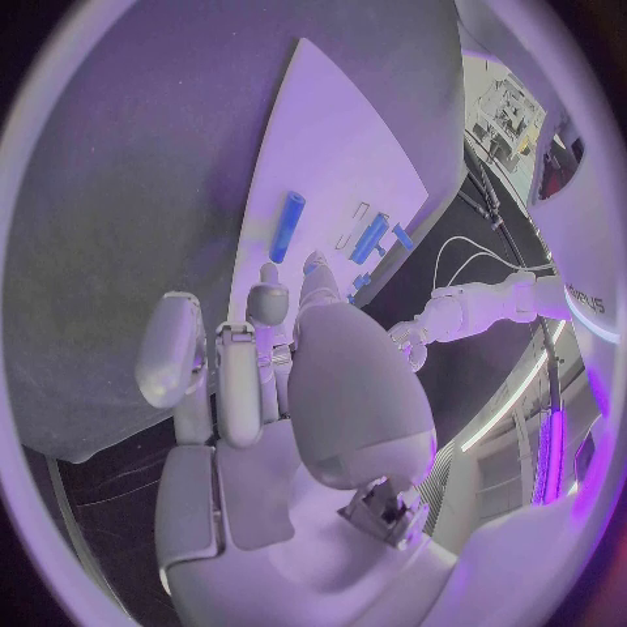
(1) More than 12 centimetres between the camera and the spot at pixel (370, 195)? Return a boolean.
Solution: True
(2) Which sits further from the lens, the block located at (288, 226) or the spot at pixel (418, 220)? Answer in a sentence.
Solution: The spot at pixel (418, 220) is the more distant one.
(3) Between the spot at pixel (265, 191) and the block located at (288, 226), what's the distance in centimeters? Answer in a sentence.
Solution: That's roughly 2.7 centimetres.
(4) Distance of the spot at pixel (203, 297) from the lens in centimeters? Tell me briefly.
Solution: About 14.4 centimetres from the camera.
(5) Is the distance from the camera to the spot at pixel (221, 237) greater than the distance to the spot at pixel (341, 220)? Return a boolean.
Solution: False
